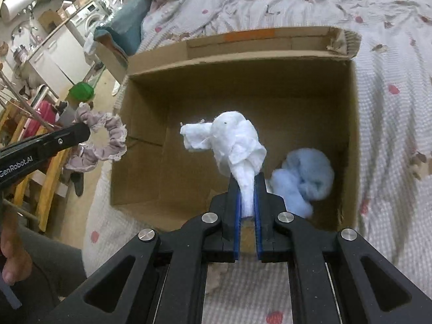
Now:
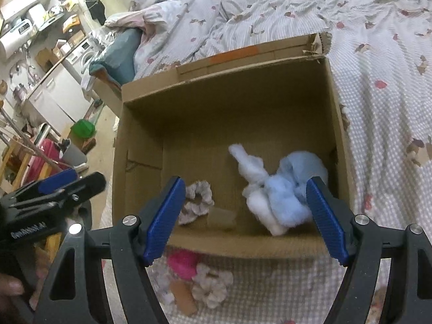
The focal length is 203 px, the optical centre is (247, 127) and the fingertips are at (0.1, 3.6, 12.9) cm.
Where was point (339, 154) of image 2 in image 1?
[350, 157]
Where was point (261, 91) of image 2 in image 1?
[277, 81]
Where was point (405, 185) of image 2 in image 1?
[402, 195]
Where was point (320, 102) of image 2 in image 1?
[336, 99]
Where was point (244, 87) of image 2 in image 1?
[260, 74]
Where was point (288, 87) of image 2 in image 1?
[306, 81]
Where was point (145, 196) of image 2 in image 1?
[145, 173]
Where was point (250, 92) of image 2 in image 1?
[265, 80]
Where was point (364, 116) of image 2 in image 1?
[373, 119]
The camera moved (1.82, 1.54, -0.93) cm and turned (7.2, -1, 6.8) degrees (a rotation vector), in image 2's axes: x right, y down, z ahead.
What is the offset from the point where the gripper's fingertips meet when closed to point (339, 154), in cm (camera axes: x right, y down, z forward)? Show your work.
Same point in image 1: (350, 157)
Lens distortion: too large to triangulate
Depth ≈ 17.3 cm
Right of the camera ≈ 8.5 cm
Down from the camera ≈ 2.4 cm
Offset = (right, down, depth) - fingertips = (8.5, 2.4, 17.3) - (0.1, 3.6, 12.9) = (8.4, -1.2, 4.4) cm
Between the fingers? no
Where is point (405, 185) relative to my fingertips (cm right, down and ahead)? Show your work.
Same point in image 1: (402, 195)
Lens distortion: noticeable, but triangulation still works here
Without the rotation = (402, 195) rotated by (-7.2, 1, -6.8) degrees = (424, 205)
Shift in y = 205 - 185 = 20 px
Pixels from centre = 205 - 127 = 78 px
Depth = (focal length · move down - pixels from centre · move ahead) / shift = (203 · 1.54 - 78 · (-0.93)) / 20 = (312.62 - (-72.54)) / 20 = 385.16 / 20 = 19.3 cm
Right of the camera ≈ 20.2 cm
Down from the camera ≈ 7.4 cm
Offset = (right, down, depth) - fingertips = (20.2, 7.4, 19.3) - (0.1, 3.6, 12.9) = (20.1, 3.8, 6.4) cm
Between the fingers? no
